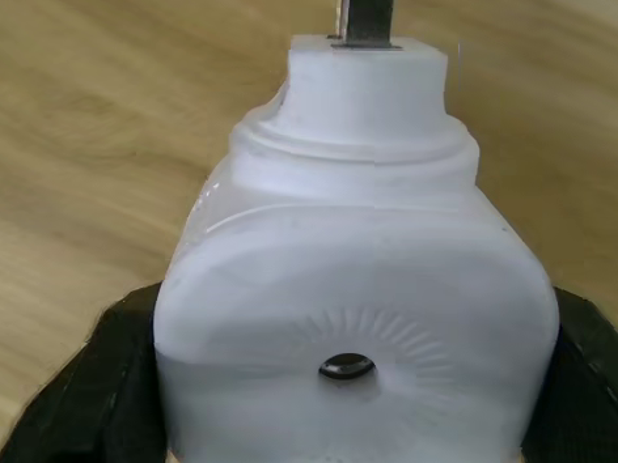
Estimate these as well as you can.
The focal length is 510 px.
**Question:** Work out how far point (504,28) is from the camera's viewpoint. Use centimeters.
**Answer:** 11.5 centimeters

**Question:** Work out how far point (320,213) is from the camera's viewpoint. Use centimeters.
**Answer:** 6.7 centimeters

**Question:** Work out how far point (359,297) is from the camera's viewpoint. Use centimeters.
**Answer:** 6.8 centimeters

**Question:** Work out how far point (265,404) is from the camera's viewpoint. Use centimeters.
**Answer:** 7.6 centimeters

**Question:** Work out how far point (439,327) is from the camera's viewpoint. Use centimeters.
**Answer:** 7.1 centimeters

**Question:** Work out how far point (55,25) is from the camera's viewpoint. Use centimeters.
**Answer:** 11.6 centimeters

